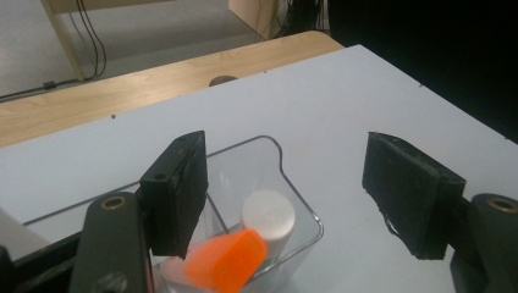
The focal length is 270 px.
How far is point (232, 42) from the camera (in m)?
1.723
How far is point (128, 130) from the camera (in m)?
0.278
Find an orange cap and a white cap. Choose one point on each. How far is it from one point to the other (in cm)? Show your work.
Orange cap: at (229, 259), depth ~ 9.4 cm
White cap: at (266, 214), depth ~ 12.5 cm
Difference in the image plane ~ 1.7 cm
Depth difference = 12.5 - 9.4 = 3.1 cm
Straight-line distance = sqrt(difference in the image plane**2 + depth difference**2) = sqrt(1.7**2 + 3.1**2) = 3.5 cm
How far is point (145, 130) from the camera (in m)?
0.281
